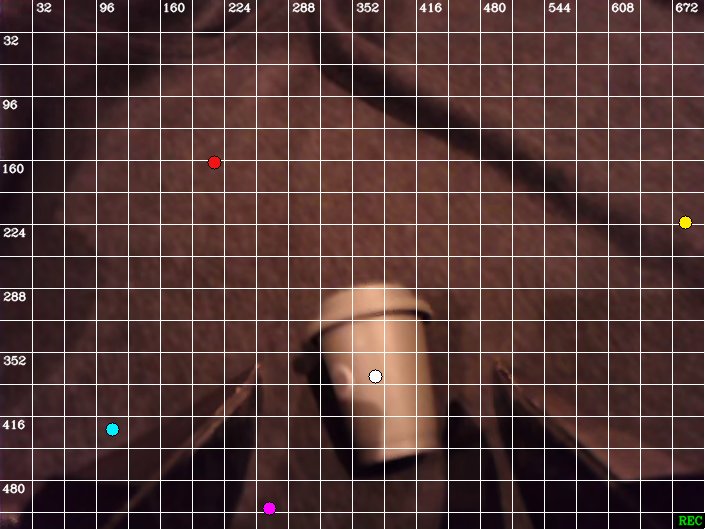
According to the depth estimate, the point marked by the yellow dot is 19 cm from the camera.
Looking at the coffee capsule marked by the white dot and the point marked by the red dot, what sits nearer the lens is the coffee capsule marked by the white dot.
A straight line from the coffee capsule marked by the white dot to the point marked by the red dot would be 11 cm long.
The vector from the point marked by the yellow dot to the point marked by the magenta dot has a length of 17 cm.
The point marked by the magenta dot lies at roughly 13 cm from the camera.
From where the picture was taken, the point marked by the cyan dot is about 14 cm away.
